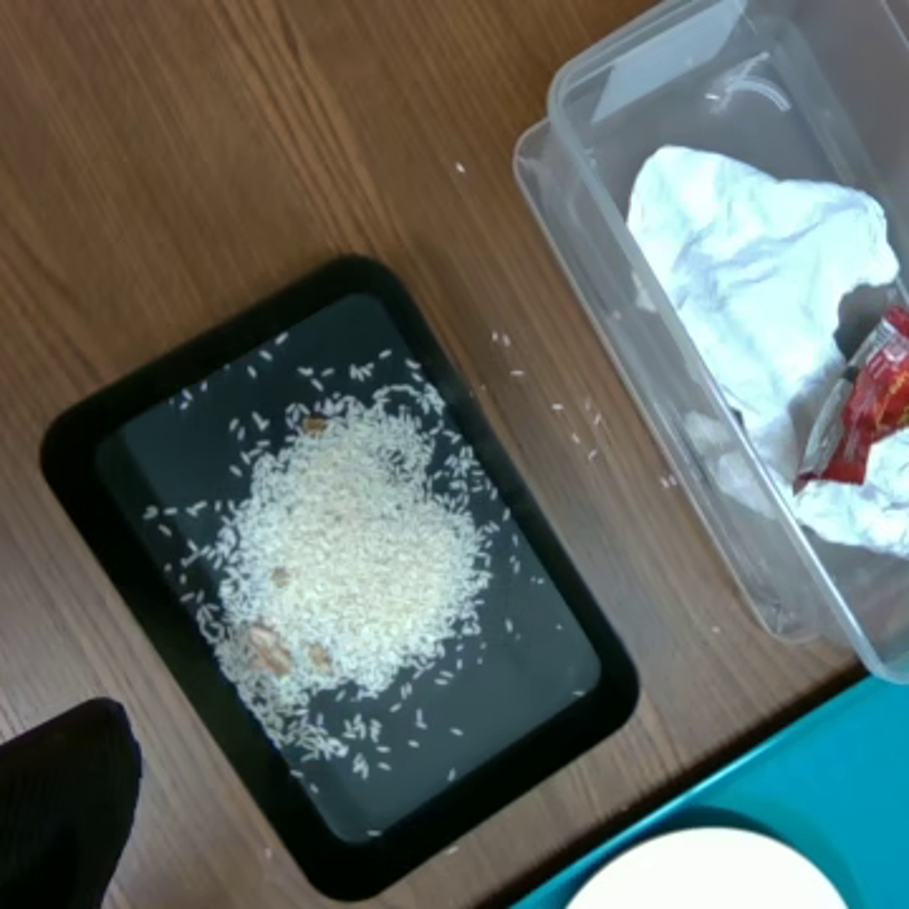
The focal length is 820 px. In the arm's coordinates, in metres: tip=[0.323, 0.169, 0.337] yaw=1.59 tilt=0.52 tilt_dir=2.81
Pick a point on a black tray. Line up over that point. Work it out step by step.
Black tray: pixel (140, 445)
Spot straight below the gripper: (406, 543)
Error right in the picture ≈ -0.132 m
Error up in the picture ≈ 0.050 m
Picture right, in the arm's axes = (cos(yaw), sin(yaw)) = (cos(1.59), sin(1.59)) = (-0.019, 1.000)
Picture up, in the arm's axes = (-sin(yaw), cos(yaw)) = (-1.000, -0.019)
Move = error right × picture right + error up × picture up = -0.132 × (-0.019, 1.000) + 0.050 × (-1.000, -0.019) = (-0.047, -0.133) m
New position = tip + move = (0.323, 0.169) + (-0.047, -0.133) = (0.276, 0.036) m
Length of the move = √((-0.047)² + (-0.133)²) = 0.141 m
Lined up to begin with (within 0.02 m)? 0.141 ≥ 0.02, so no
